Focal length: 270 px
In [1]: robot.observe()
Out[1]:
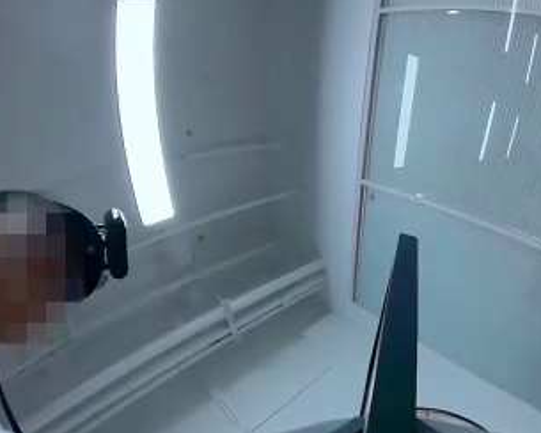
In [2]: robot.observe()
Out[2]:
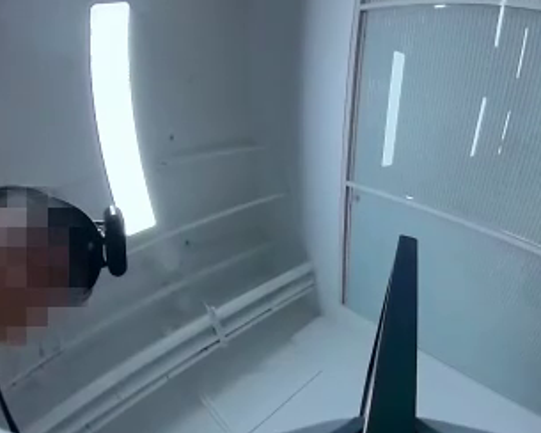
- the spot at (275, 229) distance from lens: 2.89 m.
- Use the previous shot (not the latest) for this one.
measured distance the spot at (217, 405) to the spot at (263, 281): 1.34 m.
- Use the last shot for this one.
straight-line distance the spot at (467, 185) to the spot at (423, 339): 1.24 m.
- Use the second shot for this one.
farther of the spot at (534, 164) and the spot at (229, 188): The spot at (229, 188).
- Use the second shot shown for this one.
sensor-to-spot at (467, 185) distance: 1.19 m.
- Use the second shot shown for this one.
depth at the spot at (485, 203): 1.11 m.
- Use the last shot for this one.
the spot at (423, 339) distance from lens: 1.65 m.
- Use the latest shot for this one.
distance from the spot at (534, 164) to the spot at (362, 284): 1.55 m.
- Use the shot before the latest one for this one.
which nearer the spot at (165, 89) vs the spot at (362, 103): The spot at (362, 103).
